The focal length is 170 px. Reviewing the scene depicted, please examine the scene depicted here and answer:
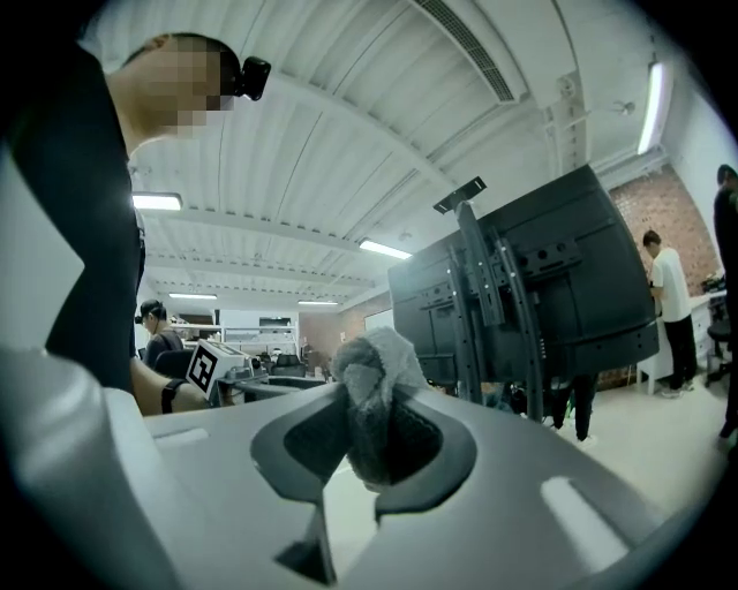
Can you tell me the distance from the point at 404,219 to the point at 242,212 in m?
2.241

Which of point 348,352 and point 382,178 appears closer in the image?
point 348,352

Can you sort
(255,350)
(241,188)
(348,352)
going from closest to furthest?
1. (348,352)
2. (241,188)
3. (255,350)

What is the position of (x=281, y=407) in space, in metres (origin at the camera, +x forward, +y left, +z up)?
(0.066, 0.040, -0.051)

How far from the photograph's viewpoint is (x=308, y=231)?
2.422m

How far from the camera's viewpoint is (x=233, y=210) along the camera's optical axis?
5.695 feet

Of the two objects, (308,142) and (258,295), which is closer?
(308,142)

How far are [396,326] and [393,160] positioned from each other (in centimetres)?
162.7

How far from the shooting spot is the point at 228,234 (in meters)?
2.114

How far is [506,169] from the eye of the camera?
4.907 feet

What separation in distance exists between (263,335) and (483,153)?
576.6cm

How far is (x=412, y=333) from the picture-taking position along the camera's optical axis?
37.28 inches

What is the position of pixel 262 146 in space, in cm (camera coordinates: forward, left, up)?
(112.2, 96.4, 133.1)

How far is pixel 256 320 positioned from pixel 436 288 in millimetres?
5255

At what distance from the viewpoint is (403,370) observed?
9.9 centimetres

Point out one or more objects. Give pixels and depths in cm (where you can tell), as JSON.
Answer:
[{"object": "cloth", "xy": [375, 375], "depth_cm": 9.5}, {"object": "dark band", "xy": [170, 396]}]

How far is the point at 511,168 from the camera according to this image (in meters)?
1.464

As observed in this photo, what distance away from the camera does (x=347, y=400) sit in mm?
91
